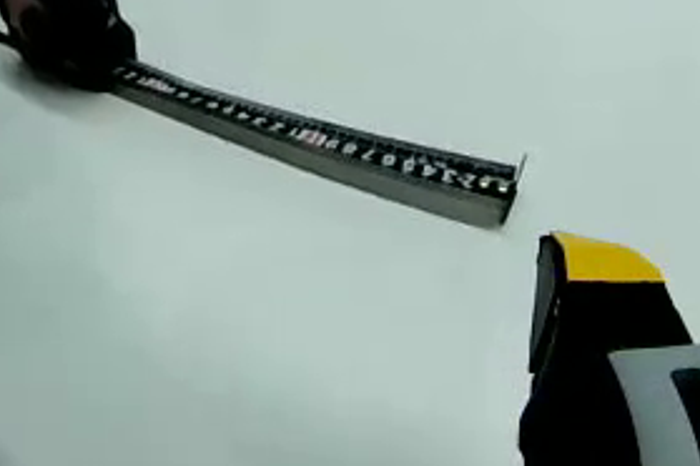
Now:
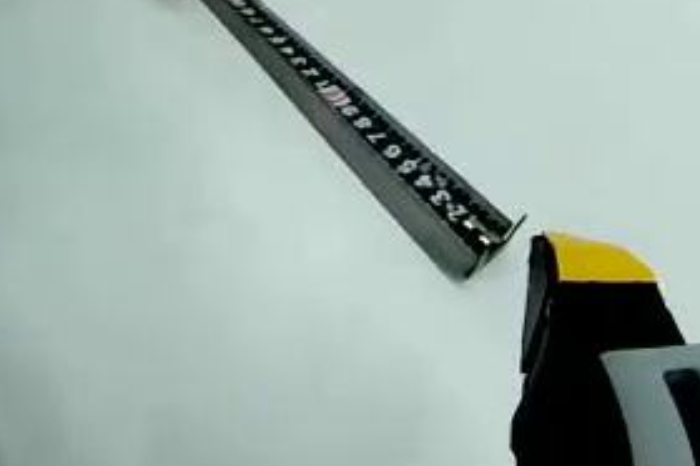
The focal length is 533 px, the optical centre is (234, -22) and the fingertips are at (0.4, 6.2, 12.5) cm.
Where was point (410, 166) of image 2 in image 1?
[410, 164]
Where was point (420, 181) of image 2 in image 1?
[426, 171]
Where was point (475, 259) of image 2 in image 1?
[505, 205]
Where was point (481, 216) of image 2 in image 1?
[490, 173]
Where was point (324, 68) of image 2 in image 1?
[287, 119]
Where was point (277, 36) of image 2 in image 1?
[224, 107]
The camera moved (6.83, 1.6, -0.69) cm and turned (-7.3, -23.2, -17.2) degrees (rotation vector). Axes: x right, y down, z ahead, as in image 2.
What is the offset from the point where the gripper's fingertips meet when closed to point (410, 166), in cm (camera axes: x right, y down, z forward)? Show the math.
In image 1: (410, 164)
Lens distortion: noticeable, but triangulation still works here
With the camera's turn undone = (410, 164) rotated by (7.3, 23.2, 17.2) degrees = (611, 210)
Parallax in x = 611 - 410 = 201 px
Pixels from centre = 611 - 234 = 377 px
Depth = (focal length * move right - pixels from centre * move ahead) / parallax = (533 * 6.83 - 377 * (-0.69)) / 201 = (3640.39 - (-260.13)) / 201 = 3900.52 / 201 = 19.4 cm
Right of the camera ≈ 7.0 cm
Down from the camera ≈ 7.5 cm
From the fingertips = (right, down, depth) - fingertips = (7.0, 7.5, 19.4) - (0.4, 6.2, 12.5) = (6.6, 1.3, 6.9) cm
Between the fingers? no
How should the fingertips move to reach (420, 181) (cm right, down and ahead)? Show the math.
In image 1: (426, 171)
Lens distortion: noticeable, but triangulation still works here
With the camera's turn undone = (426, 171) rotated by (7.3, 23.2, 17.2) degrees = (629, 226)
Parallax in x = 629 - 420 = 209 px
Pixels from centre = 629 - 234 = 395 px
Depth = (focal length * move right - pixels from centre * move ahead) / parallax = (533 * 6.83 - 395 * (-0.69)) / 209 = (3640.39 - (-272.55)) / 209 = 3912.94 / 209 = 18.7 cm
Right of the camera ≈ 7.2 cm
Down from the camera ≈ 7.9 cm
From the fingertips = (right, down, depth) - fingertips = (7.2, 7.9, 18.7) - (0.4, 6.2, 12.5) = (6.8, 1.7, 6.2) cm
Between the fingers? no
